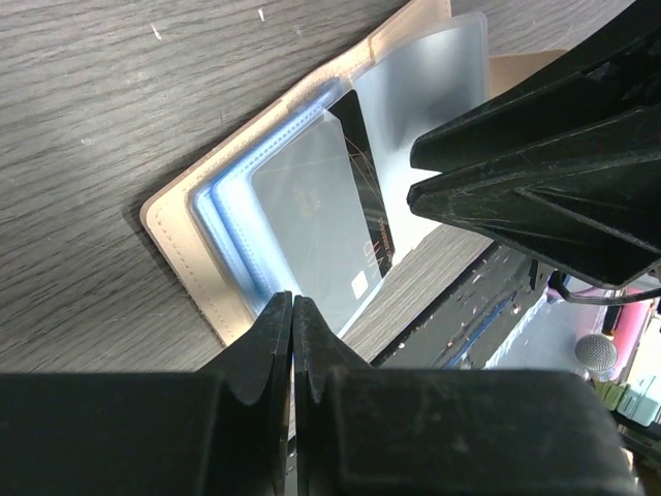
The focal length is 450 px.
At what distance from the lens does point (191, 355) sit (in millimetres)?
146

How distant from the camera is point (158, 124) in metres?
0.116

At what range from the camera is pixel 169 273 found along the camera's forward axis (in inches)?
5.15

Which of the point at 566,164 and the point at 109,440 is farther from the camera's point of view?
the point at 566,164

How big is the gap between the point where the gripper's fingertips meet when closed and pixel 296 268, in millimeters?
14

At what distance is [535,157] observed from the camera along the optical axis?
0.144 meters

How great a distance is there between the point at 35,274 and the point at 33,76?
0.045 m

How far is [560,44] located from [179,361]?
31.4 centimetres

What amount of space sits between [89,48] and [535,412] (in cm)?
11.2

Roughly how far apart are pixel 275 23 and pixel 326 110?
0.031 m

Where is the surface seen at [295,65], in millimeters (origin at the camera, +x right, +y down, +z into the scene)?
(-11, -59, 145)

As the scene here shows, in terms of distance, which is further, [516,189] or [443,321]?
[443,321]

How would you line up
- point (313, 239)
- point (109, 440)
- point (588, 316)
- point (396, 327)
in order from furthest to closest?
point (588, 316) → point (396, 327) → point (313, 239) → point (109, 440)

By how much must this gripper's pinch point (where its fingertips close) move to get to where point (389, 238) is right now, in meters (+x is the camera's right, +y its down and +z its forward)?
(0.040, -0.023, 0.051)

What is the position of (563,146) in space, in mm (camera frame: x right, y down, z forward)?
(70, -31, 140)

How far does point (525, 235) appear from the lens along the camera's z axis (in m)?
0.170

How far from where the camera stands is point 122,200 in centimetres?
11.4

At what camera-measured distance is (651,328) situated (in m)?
1.278

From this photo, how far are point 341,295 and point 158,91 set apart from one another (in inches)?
4.05

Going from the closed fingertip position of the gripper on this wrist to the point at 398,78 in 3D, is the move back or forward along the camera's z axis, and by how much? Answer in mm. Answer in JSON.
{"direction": "forward", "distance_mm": 26}

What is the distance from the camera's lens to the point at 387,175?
0.610ft

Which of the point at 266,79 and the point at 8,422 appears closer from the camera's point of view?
the point at 8,422

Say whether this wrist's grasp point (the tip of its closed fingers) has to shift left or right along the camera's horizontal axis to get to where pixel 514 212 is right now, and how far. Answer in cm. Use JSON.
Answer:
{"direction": "right", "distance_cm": 7.8}

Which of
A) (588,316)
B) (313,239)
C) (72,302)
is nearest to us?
(72,302)

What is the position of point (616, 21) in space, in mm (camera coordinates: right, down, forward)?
(92, -73, 150)

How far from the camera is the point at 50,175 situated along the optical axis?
99 millimetres

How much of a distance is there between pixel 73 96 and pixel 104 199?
26mm
